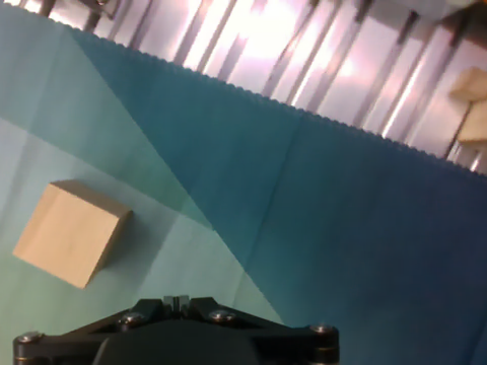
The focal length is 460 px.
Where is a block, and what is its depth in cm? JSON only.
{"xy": [72, 231], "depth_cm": 34.0}
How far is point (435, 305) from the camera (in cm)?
39.0
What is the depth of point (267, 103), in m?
0.390
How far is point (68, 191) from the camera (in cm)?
34.2
